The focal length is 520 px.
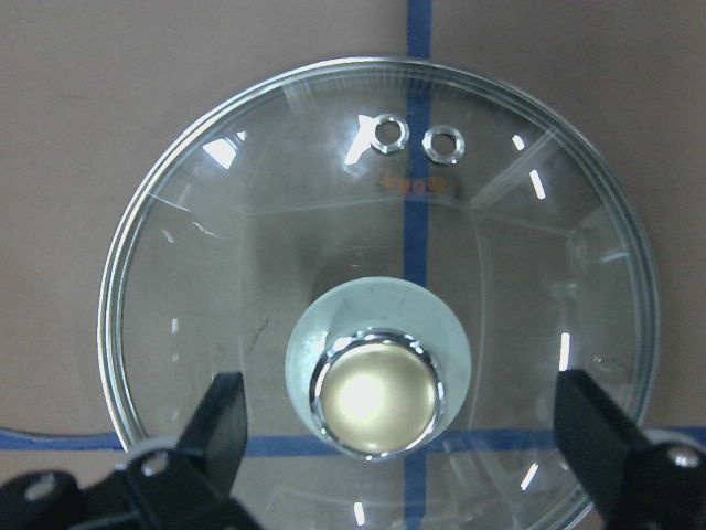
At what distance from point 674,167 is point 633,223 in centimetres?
2.8

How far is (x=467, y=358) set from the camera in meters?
0.190

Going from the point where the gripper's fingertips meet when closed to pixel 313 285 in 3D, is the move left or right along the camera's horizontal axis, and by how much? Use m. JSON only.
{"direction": "left", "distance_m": 0.032}

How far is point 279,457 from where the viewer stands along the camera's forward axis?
0.778 ft

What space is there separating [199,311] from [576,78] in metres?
0.186

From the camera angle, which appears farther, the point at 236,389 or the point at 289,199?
the point at 289,199

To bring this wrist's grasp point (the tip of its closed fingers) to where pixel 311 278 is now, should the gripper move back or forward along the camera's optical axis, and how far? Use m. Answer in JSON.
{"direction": "forward", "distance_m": 0.064}

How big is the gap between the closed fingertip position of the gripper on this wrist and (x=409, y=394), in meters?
0.006

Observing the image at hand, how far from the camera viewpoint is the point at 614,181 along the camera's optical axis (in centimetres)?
21.4

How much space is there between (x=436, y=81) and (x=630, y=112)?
81 millimetres

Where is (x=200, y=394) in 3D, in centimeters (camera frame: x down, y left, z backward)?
(5.9, 7.3, -23.2)

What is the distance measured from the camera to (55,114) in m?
0.212

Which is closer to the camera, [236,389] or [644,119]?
[236,389]

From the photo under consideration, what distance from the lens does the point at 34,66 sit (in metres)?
0.208

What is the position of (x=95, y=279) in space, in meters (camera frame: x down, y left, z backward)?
(0.007, 0.116, -0.223)

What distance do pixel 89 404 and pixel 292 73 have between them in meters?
0.172

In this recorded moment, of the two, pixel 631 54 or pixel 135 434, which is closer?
pixel 631 54

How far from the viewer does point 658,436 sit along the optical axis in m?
0.232

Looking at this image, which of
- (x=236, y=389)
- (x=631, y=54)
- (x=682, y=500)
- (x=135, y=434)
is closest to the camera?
(x=682, y=500)

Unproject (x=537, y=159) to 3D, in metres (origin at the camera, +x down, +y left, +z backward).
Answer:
(-0.043, -0.073, -0.214)

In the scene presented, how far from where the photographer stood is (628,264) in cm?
22.1

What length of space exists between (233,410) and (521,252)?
14.1 cm

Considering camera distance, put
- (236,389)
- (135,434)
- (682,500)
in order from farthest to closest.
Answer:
(135,434), (236,389), (682,500)

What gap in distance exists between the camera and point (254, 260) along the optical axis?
0.222 meters

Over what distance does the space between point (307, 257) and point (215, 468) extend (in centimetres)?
11.7

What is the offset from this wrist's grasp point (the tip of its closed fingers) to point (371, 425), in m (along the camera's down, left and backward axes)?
(0.013, 0.009, -0.005)

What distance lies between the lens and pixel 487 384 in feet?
0.757
